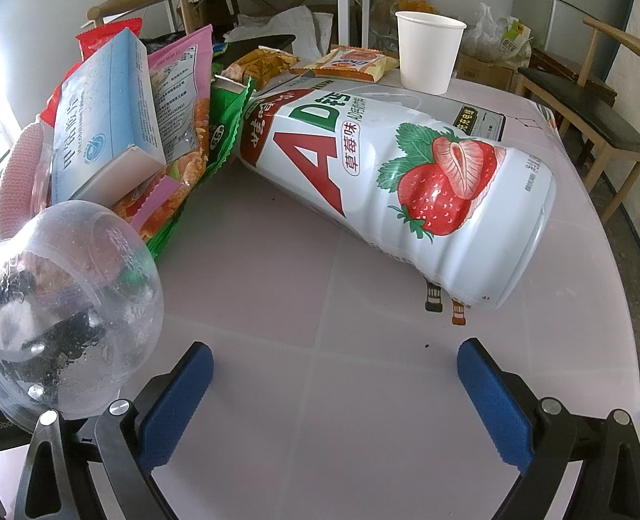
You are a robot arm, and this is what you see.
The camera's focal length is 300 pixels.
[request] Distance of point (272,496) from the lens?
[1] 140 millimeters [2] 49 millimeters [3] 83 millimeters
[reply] [3] 83 millimeters
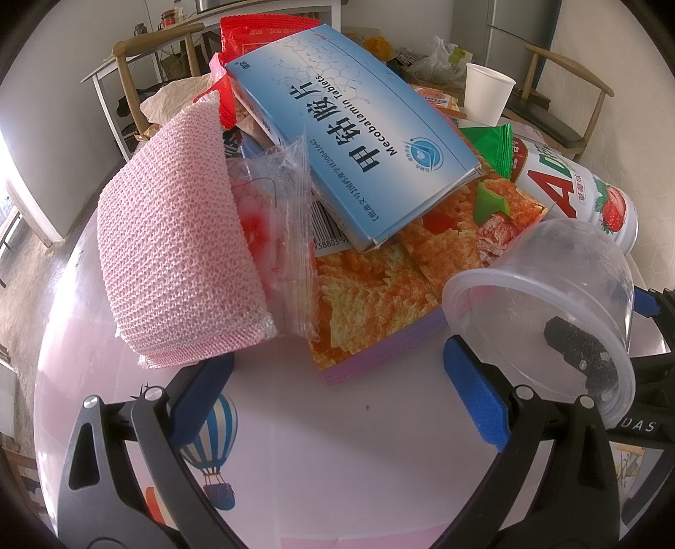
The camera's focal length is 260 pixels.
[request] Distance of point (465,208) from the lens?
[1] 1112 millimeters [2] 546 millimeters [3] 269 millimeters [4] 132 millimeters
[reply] [4] 132 millimeters
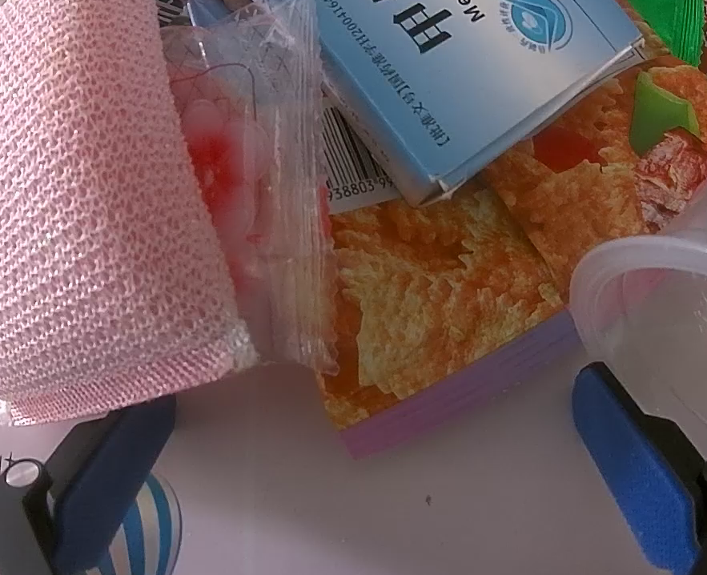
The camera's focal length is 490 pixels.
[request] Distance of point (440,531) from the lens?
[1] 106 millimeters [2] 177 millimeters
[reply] [1] 106 millimeters
